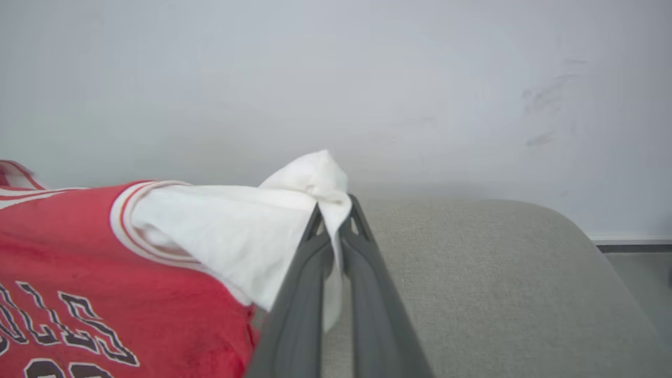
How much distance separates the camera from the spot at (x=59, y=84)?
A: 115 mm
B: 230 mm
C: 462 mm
C
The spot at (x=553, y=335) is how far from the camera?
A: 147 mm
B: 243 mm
B
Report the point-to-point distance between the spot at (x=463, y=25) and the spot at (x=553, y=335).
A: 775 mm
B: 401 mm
B
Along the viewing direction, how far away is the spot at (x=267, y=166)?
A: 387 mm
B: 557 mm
B
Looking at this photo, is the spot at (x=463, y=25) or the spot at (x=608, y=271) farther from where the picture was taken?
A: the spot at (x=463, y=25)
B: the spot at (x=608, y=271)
A
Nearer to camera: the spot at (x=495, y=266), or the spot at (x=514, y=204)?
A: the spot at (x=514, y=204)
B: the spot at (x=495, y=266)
B
